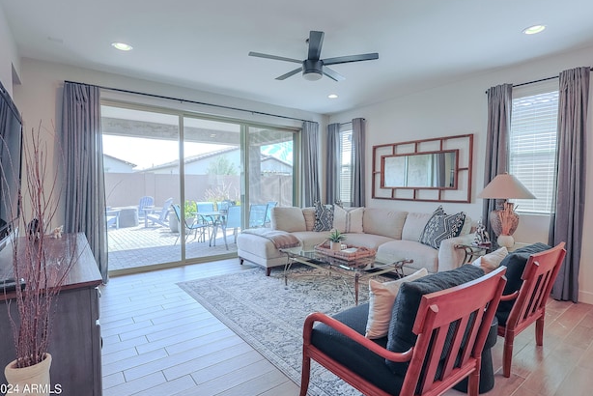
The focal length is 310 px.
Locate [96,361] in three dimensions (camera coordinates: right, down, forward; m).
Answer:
(-0.97, 0.79, 1.52)

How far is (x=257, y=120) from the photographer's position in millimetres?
5370

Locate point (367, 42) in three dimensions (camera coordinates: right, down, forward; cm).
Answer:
(70, -152, 309)

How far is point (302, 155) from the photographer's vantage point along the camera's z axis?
5859 mm

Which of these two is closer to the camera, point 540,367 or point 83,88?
point 540,367

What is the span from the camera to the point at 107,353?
7.58 ft

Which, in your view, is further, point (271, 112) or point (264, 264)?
point (271, 112)

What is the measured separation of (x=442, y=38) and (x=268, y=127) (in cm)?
323

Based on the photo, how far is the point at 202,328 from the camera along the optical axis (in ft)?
8.80

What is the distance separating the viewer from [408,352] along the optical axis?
1.24 meters

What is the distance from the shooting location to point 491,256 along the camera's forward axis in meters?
1.95

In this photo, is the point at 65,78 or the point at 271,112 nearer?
the point at 65,78

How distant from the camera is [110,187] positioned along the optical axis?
417 cm

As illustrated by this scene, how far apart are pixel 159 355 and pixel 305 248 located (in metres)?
2.45

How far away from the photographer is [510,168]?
3.70 m

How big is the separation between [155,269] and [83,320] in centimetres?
317

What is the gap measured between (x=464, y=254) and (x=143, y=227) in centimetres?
421

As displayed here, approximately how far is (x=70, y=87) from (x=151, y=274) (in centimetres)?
247

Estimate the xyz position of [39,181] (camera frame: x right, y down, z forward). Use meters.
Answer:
(-0.95, -0.06, 1.17)

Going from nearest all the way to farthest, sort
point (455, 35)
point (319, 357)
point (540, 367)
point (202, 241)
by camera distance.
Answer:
point (319, 357)
point (540, 367)
point (455, 35)
point (202, 241)

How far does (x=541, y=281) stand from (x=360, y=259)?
1.52 m

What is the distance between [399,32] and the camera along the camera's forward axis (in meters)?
2.85

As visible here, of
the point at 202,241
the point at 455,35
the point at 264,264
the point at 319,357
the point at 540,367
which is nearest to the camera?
the point at 319,357
